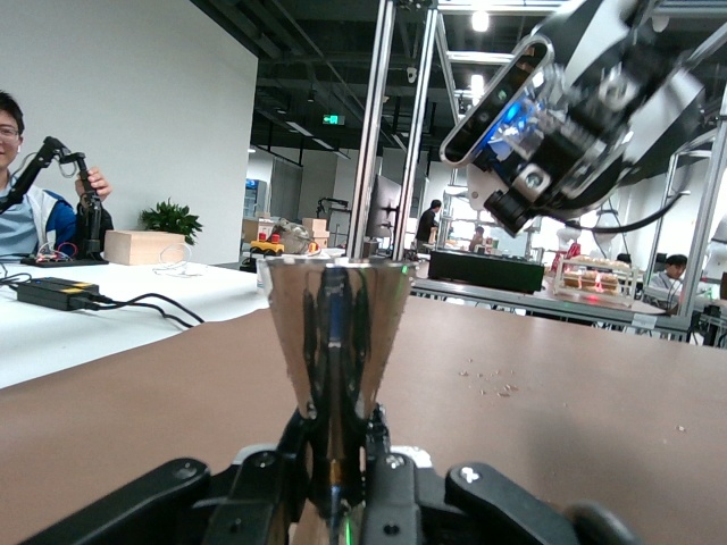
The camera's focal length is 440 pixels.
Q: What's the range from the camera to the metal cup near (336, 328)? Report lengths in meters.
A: ~0.107 metres
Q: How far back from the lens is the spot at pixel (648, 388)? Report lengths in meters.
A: ~0.686 metres
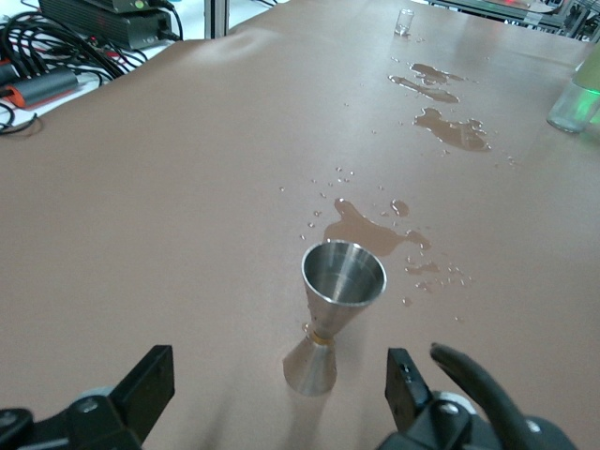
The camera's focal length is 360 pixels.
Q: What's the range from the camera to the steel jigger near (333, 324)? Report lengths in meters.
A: ~0.211 metres
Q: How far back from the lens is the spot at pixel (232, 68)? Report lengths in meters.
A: ~0.705 metres
